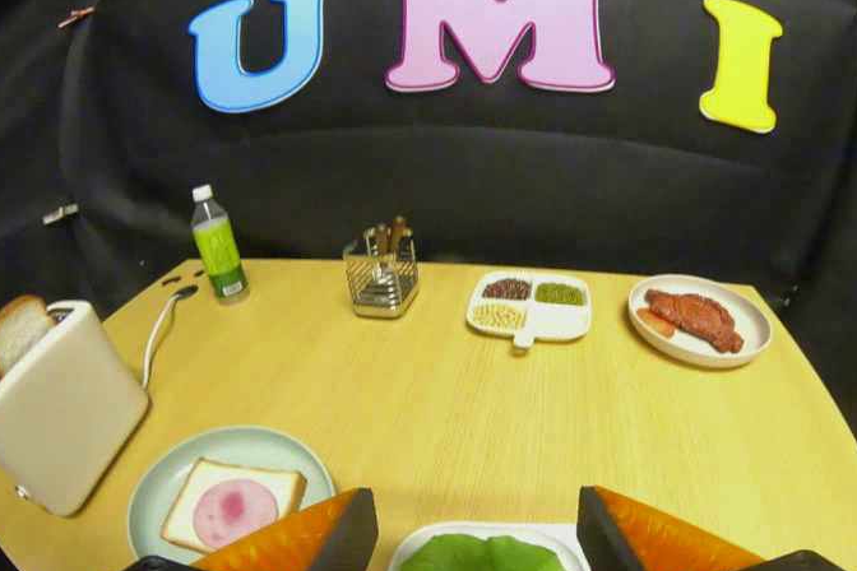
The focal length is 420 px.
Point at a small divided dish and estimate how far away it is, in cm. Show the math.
Location: (522, 319)
Edges: (467, 309), (591, 309)
Apparent size = 591 - 467 = 124 px
Actual size ~ 16.0 cm
Depth = focal length * actual size / apparent size = 420 * 16.0 / 124 = 54.2 cm
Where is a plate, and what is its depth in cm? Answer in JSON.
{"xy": [686, 347], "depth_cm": 43.0}
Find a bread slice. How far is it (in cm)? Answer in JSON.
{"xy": [234, 497], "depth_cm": 26.8}
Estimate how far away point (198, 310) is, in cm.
59.2
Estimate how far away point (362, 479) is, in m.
0.325
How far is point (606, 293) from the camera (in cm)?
60.0
